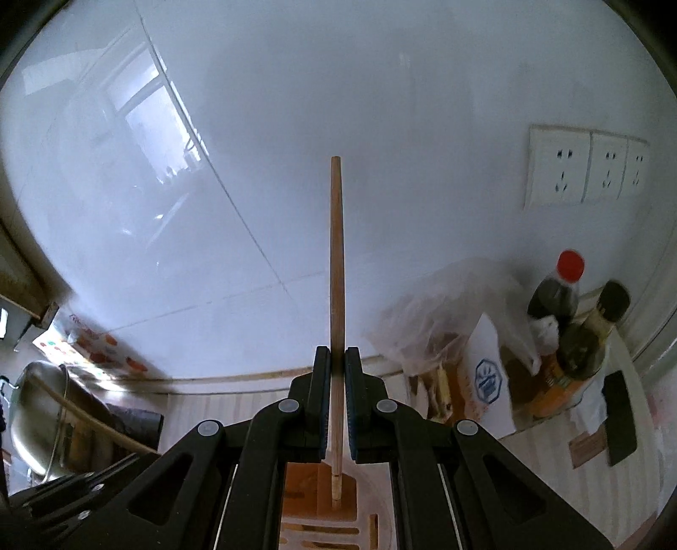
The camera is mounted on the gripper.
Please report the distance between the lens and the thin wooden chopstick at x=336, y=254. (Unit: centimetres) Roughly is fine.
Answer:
12
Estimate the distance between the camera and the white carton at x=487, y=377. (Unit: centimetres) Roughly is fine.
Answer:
20
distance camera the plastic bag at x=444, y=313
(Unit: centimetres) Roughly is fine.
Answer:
26
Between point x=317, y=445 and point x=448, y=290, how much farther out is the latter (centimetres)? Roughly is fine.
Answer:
19
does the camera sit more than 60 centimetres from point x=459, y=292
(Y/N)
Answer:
N
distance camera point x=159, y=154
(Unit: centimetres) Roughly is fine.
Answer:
15
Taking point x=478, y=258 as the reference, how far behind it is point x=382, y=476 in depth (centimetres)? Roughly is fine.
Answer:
4
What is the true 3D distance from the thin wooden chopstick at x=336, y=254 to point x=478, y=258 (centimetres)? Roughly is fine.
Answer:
19
